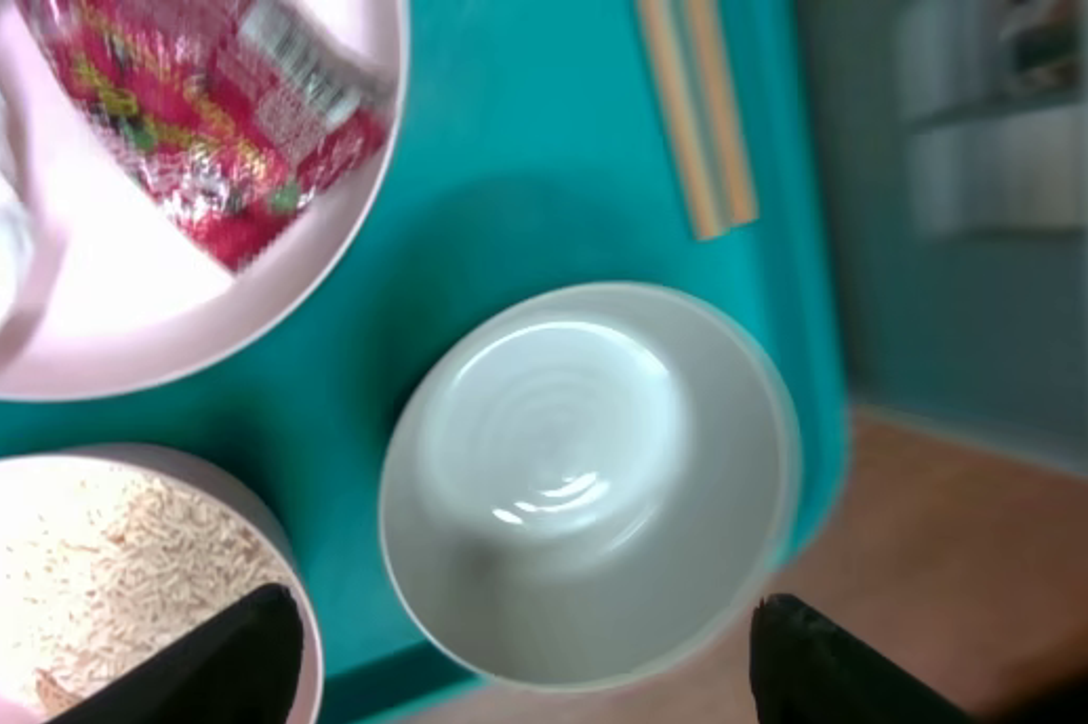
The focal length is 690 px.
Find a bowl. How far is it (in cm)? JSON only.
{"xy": [592, 466], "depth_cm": 23.5}
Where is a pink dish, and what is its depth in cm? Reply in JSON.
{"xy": [133, 312], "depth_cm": 19.1}
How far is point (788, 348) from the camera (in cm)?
23.8
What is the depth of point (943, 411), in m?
0.21
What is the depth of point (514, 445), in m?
0.23
